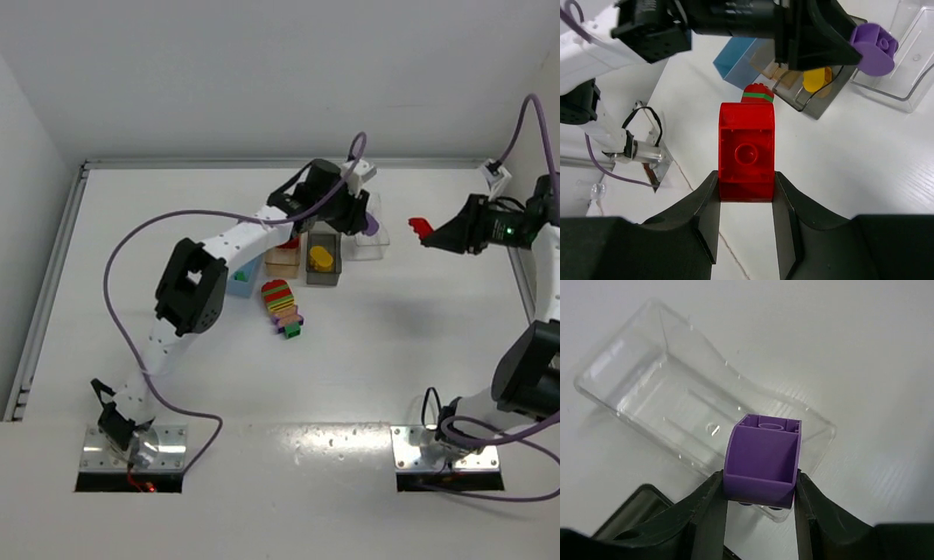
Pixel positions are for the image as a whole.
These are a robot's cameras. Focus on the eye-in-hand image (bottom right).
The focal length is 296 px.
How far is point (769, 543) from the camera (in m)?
0.245
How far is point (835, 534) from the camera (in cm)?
7.0
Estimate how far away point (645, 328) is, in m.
0.250
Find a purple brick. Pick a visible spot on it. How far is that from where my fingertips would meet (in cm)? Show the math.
Where the fingertips would meet: pixel (761, 478), depth ≈ 14.9 cm
Purple brick: pixel (763, 457), depth ≈ 13.4 cm
Ahead = object depth − fingertip depth = 13.4 − 14.9 = -1.5 cm
Right of the fingertips ≈ 0.1 cm
Down from the fingertips ≈ -1.1 cm
Total distance = √(ahead² + right² + down²) = √((-1.5)² + 0.1² + (-1.1)²) = 1.9 cm
